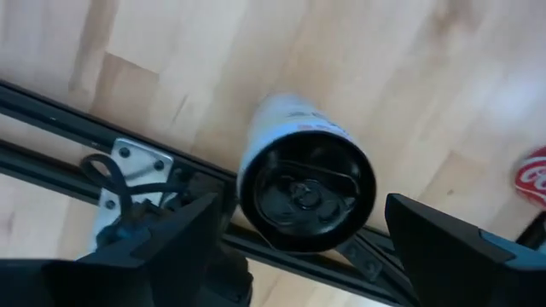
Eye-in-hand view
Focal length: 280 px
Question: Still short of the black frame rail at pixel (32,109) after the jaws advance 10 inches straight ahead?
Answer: no

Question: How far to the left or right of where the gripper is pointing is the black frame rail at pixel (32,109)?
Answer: 8.4 inches to the left

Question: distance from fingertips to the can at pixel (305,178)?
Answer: 0.4 inches

